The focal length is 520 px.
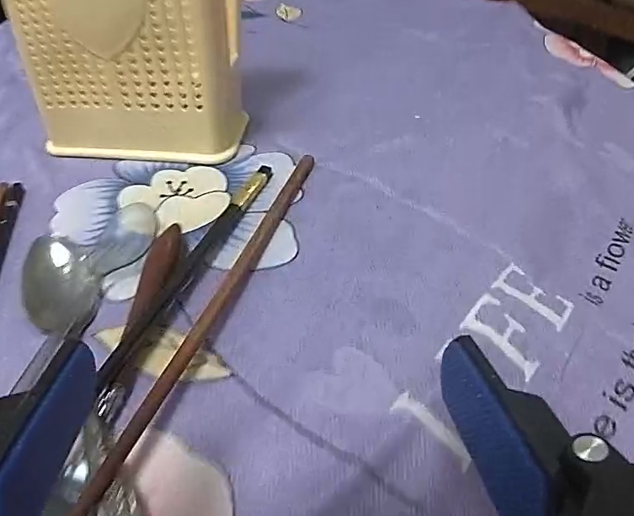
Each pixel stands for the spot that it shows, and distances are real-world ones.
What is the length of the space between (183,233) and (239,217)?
0.031 metres

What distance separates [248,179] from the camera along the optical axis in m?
0.288

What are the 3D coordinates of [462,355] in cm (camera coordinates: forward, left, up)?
(10.8, -3.2, -2.1)

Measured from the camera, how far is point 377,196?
0.280 meters

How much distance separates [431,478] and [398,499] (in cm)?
1.4

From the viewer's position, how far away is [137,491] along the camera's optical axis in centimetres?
16.3

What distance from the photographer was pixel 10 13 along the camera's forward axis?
0.786ft

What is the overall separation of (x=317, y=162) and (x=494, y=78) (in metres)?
0.182

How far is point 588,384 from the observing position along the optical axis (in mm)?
192

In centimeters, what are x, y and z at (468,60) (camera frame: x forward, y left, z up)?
(40.7, -13.3, 16.5)

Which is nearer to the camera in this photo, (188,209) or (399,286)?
(399,286)

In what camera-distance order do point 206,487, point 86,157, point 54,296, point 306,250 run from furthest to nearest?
point 86,157, point 306,250, point 54,296, point 206,487

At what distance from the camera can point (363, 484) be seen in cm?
16.5

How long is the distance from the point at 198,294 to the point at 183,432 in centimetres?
7.1

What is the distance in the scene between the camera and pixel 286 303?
0.227 metres

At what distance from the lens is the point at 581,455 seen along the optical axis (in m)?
0.072

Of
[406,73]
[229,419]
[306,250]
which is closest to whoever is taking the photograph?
[229,419]

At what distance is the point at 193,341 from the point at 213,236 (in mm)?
66

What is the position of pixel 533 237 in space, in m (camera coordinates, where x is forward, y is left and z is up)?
(0.254, -0.113, 0.009)

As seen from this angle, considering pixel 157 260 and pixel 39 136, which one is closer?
pixel 157 260

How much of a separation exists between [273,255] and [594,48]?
2.265 feet

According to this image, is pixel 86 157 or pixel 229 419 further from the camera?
pixel 86 157

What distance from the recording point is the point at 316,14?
49.7cm
